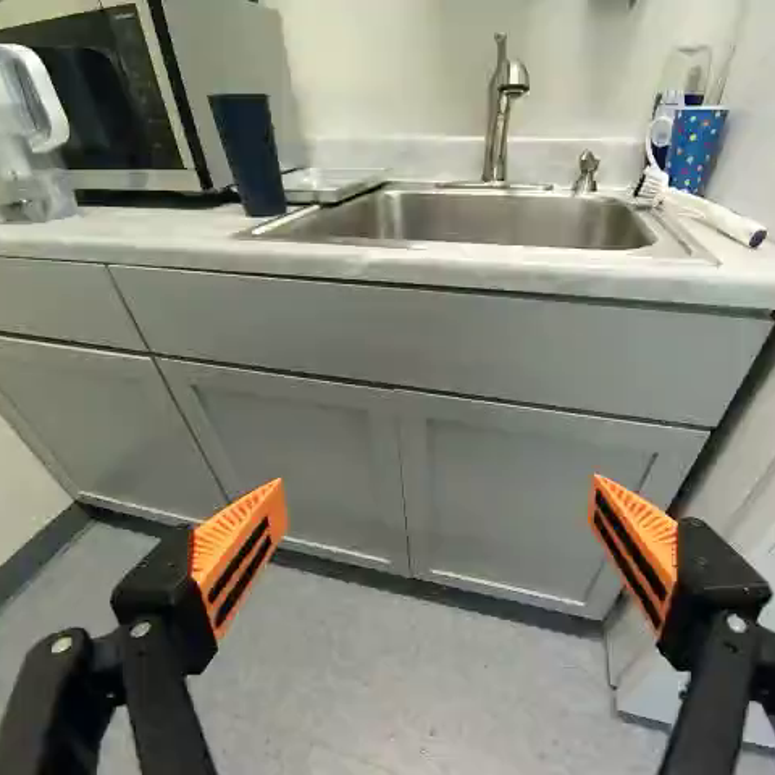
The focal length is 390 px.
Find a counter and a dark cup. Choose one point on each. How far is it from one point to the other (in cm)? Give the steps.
Counter: at (129, 238), depth ≈ 56.8 cm
Dark cup: at (251, 154), depth ≈ 59.9 cm
Difference in the image plane ≈ 22.1 cm
Depth difference = 59.9 - 56.8 = 3.1 cm
Total distance = sqrt(difference in the image plane^2 + depth difference^2) = sqrt(22.1^2 + 3.1^2) = 22.3 cm
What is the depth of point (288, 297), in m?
0.545
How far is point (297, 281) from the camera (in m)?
0.526
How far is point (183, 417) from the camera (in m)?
0.774
